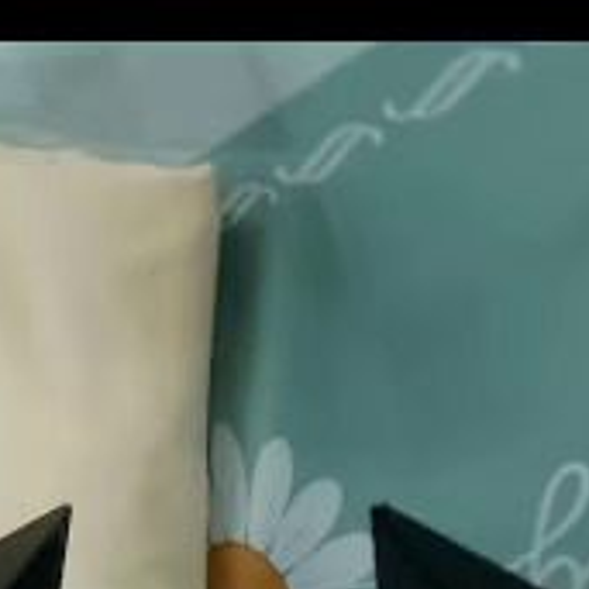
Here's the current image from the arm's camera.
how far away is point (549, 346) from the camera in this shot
About 19.8 centimeters.
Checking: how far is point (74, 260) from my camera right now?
About 24.2 centimeters.
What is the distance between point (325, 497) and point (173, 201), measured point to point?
About 10.2 centimeters.
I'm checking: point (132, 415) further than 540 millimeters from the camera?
No.
